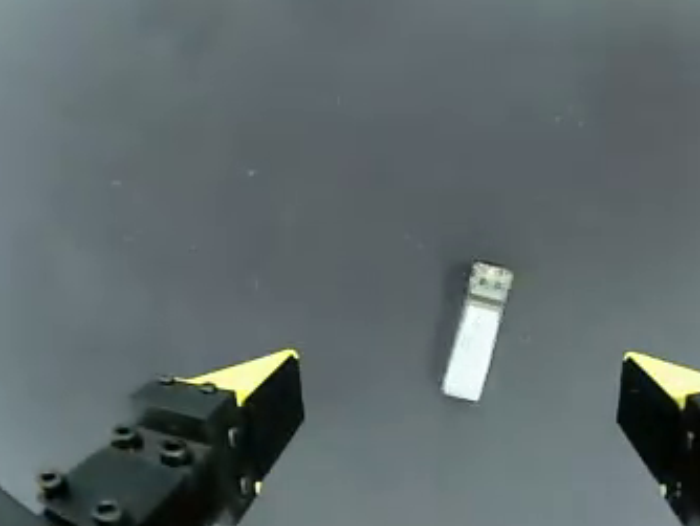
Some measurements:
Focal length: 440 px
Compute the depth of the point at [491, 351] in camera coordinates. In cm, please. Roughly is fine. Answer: 18
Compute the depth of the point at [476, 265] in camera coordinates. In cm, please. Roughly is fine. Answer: 18
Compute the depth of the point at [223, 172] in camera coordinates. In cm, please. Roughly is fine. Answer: 20
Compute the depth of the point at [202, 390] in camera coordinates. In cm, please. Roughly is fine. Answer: 8
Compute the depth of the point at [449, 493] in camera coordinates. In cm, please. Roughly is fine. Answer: 18
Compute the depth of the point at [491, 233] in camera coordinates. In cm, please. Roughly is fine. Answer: 18
